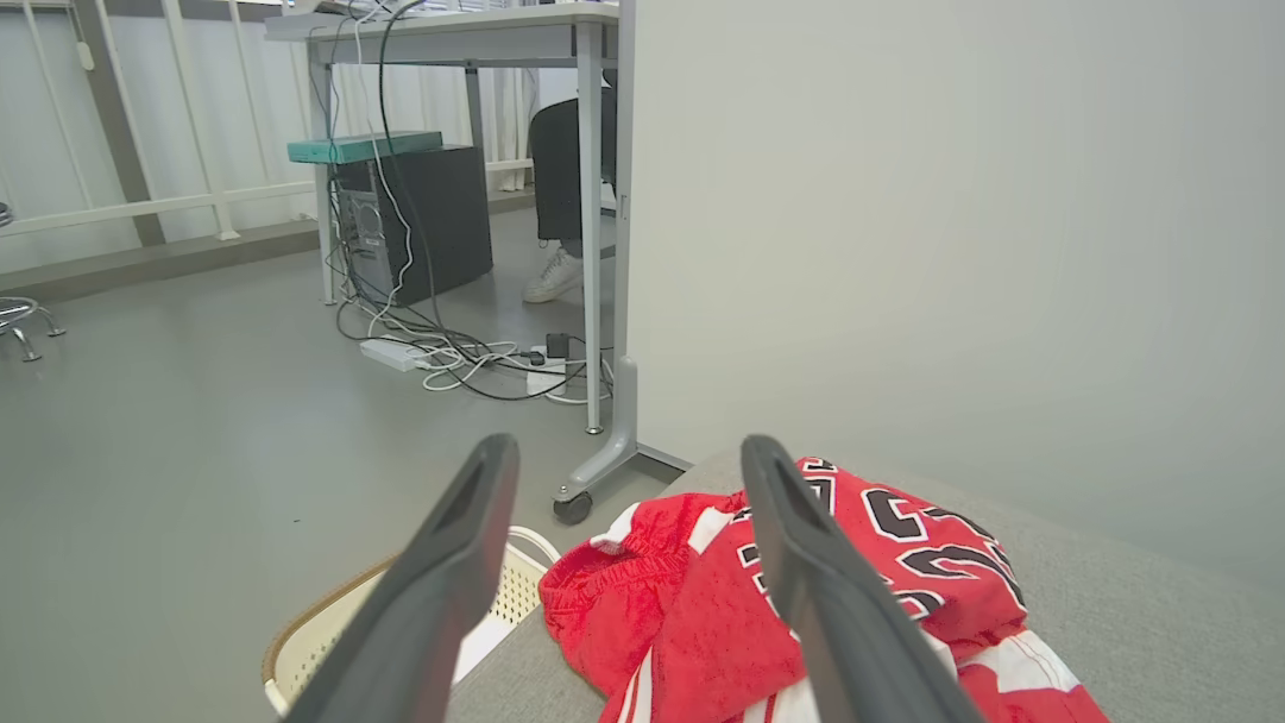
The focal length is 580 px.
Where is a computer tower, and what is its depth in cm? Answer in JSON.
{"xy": [436, 180], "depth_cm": 173.9}
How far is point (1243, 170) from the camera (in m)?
0.50
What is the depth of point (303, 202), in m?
2.42
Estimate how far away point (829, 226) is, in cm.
74.1
